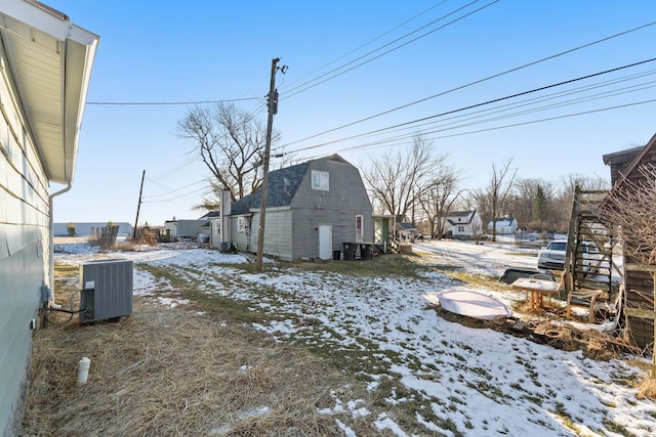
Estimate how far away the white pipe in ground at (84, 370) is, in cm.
328.7
